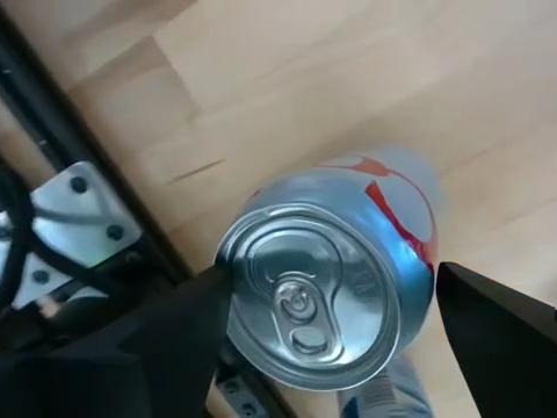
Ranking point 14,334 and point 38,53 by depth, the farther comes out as point 38,53.
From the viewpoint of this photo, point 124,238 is twenty-one centimetres away.
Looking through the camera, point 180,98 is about twenty-one centimetres away.
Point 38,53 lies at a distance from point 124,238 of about eleven centimetres.
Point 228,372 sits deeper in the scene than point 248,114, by three centimetres.
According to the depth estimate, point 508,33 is nineteen centimetres from the camera.
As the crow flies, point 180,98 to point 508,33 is eighteen centimetres.
